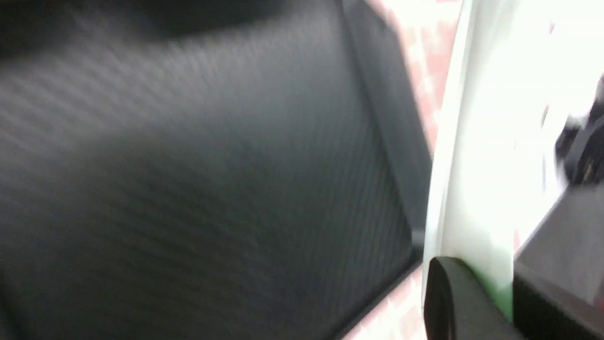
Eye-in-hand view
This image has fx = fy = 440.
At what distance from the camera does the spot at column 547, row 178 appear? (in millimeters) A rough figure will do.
I'd estimate 750 millimetres.
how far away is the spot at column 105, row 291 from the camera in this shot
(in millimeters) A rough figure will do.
Its depth is about 269 millimetres.
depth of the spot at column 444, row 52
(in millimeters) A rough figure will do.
565 millimetres, roughly.
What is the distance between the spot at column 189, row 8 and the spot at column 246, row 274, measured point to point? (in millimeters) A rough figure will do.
Close to 200 millimetres.
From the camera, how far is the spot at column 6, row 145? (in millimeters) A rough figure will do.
240 millimetres, roughly.
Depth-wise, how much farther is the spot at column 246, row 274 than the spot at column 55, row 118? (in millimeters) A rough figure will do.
Roughly 78 millimetres.
